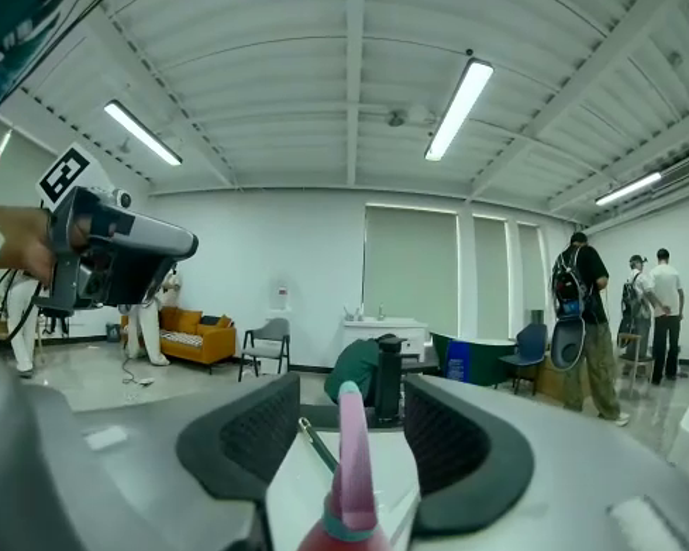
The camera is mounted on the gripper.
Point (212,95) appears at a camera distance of 1.58 m.
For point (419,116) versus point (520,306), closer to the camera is point (419,116).
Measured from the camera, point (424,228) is 3.28 m away.
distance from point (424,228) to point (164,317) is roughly 4.54 m
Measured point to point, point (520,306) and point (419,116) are 3.45 m apart.
